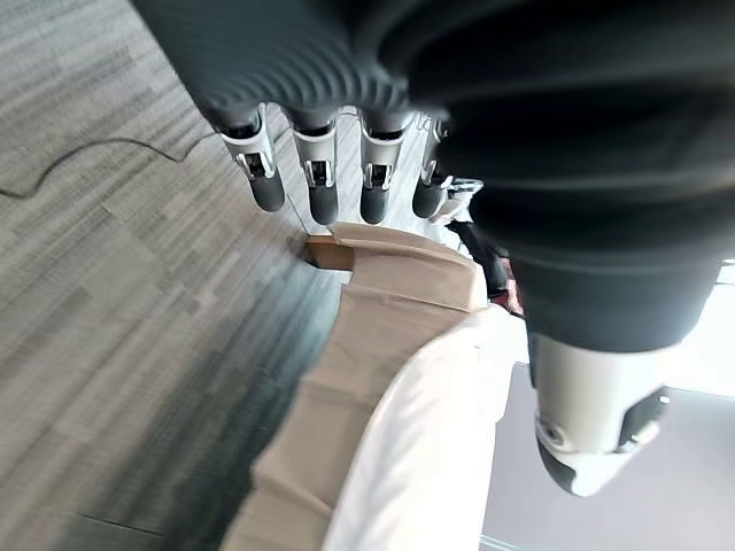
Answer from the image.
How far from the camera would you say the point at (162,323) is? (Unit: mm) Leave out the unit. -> 762
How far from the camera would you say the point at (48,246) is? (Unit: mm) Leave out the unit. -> 582
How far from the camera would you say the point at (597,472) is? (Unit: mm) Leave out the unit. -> 116
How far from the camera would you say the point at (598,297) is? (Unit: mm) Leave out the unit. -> 72
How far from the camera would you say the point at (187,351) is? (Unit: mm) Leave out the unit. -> 817
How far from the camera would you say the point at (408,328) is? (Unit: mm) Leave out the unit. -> 837
